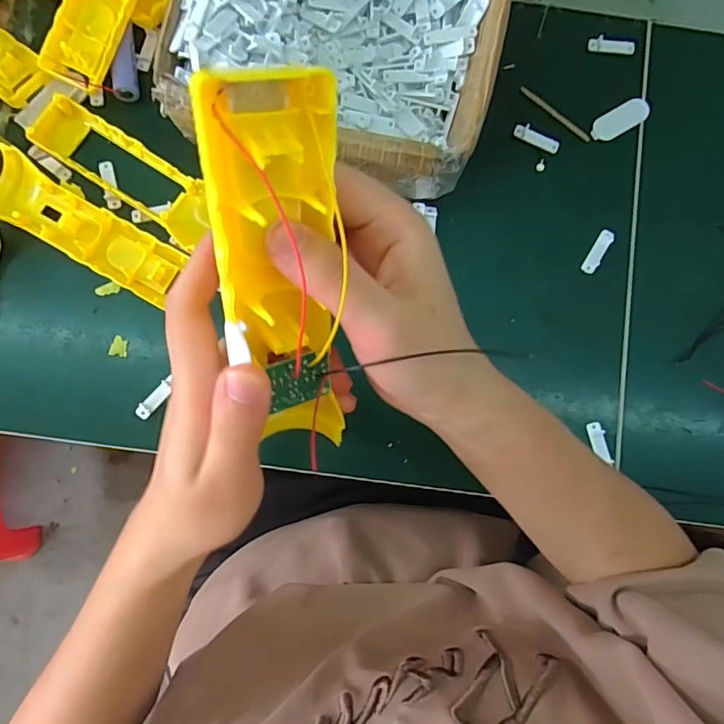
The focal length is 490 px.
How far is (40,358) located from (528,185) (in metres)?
0.39

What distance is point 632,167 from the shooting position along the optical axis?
1.276ft

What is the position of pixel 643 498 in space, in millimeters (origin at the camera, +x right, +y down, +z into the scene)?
(158, 77, 276)

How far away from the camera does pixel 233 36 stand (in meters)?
0.31

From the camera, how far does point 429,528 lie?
1.334ft

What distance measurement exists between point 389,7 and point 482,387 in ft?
0.97

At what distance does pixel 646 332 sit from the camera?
0.37 meters

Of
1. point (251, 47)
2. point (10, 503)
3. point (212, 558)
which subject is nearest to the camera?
point (251, 47)

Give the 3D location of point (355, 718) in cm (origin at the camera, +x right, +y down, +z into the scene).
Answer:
(-0.3, 17.5, 24.0)

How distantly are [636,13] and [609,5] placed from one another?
0.02 meters

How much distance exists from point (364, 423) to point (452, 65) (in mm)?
263

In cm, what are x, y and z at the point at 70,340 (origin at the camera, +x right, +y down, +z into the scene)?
(-21.4, -1.6, 36.0)

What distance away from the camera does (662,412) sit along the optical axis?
1.208ft

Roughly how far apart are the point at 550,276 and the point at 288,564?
1.000ft

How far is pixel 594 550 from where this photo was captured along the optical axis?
0.28 meters

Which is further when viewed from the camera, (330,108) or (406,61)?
(406,61)

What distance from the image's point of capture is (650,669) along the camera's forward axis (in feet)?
0.74

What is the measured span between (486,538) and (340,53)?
381 mm

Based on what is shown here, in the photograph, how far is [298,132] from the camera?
15.4 centimetres

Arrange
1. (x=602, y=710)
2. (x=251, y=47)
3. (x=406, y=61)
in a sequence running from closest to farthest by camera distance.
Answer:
(x=602, y=710)
(x=251, y=47)
(x=406, y=61)

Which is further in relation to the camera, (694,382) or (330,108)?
(694,382)

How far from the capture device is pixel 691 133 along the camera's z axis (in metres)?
0.38

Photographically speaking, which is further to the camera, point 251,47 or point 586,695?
point 251,47
